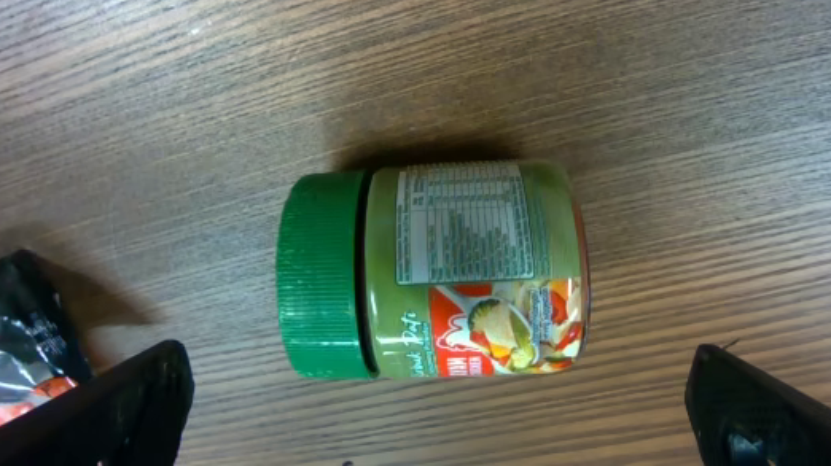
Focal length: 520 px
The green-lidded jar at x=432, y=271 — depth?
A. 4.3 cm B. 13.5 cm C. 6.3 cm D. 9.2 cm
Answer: B
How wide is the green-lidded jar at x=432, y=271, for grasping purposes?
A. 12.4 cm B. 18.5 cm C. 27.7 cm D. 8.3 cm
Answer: D
